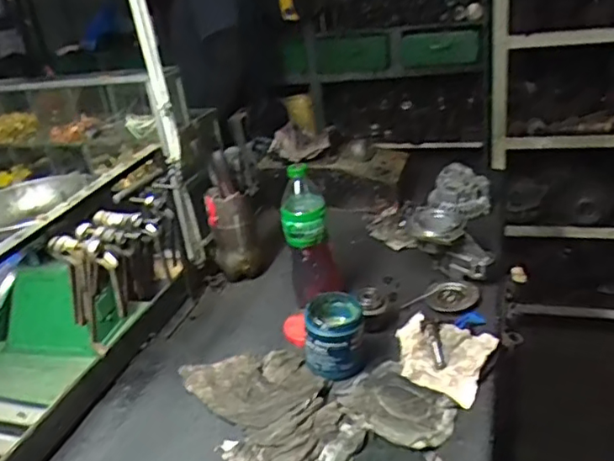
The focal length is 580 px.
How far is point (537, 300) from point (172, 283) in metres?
1.78

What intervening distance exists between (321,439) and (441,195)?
0.78m

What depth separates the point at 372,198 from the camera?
1452 mm

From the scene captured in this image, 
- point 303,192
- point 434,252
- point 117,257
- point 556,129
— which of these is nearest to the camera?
point 117,257

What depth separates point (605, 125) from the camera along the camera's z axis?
205.3 centimetres

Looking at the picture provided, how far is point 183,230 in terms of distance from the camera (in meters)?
1.15

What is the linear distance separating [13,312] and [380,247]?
755 mm

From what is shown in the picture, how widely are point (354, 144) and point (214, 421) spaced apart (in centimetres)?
84.5

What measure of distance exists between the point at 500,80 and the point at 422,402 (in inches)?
59.33

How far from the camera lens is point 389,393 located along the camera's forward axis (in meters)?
0.86

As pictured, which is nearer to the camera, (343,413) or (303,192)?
(343,413)

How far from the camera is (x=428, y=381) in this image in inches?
34.51

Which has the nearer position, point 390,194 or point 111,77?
point 111,77

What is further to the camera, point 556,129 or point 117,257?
point 556,129

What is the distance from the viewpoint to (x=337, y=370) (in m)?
0.90

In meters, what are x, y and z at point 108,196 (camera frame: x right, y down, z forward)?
(-0.299, -0.051, 0.867)

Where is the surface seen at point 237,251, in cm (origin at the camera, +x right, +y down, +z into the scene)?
(-14.1, 4.2, 117.5)

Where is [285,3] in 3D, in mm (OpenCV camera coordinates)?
(-81, -859, 2191)

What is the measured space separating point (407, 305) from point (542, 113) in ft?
5.49

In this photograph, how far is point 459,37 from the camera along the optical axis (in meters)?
2.46

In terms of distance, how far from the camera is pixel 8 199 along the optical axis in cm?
113.9

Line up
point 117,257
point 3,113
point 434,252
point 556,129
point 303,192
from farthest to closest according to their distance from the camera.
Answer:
point 556,129, point 3,113, point 434,252, point 303,192, point 117,257

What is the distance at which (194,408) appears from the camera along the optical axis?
88.6 cm
